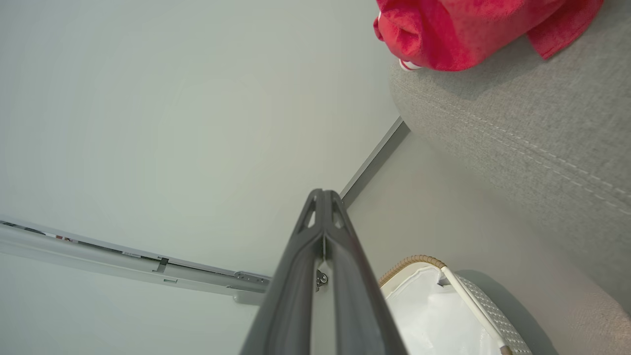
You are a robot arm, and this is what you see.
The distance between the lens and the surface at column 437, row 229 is 54.8 cm.
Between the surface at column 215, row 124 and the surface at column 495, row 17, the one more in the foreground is the surface at column 495, row 17.
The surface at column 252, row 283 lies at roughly 91.0 cm from the camera.
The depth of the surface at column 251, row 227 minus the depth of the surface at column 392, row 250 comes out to 17.2 cm.
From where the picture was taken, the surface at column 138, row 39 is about 48.5 cm away.
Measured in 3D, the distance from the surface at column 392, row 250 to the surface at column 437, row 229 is 13.6 cm.
